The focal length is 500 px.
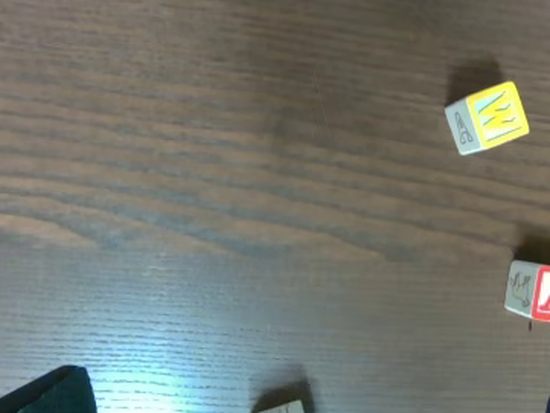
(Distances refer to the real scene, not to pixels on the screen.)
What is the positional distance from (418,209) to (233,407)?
0.509 feet

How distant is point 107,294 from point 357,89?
18.1 centimetres

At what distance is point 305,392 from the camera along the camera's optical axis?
0.923 ft

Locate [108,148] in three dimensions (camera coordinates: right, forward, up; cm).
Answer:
(-9.0, 27.8, 3.1)

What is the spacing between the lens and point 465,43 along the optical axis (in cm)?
28.8

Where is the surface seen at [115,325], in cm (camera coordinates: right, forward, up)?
(-8.7, 27.7, -6.5)

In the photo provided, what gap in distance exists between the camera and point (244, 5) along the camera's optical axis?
28.2 cm

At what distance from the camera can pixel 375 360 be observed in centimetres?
28.3

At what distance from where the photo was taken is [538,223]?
0.288 metres

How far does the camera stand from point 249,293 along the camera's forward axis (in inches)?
11.04

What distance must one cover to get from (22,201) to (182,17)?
0.132m

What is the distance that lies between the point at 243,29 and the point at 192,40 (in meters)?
0.028

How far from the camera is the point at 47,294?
276 mm

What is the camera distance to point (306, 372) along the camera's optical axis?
0.924 feet

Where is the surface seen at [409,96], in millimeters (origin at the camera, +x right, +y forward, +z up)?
(79, 286, 64)

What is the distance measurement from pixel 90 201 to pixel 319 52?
0.497 ft

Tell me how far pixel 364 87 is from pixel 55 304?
0.687 feet

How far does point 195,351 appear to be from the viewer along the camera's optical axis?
0.279 metres
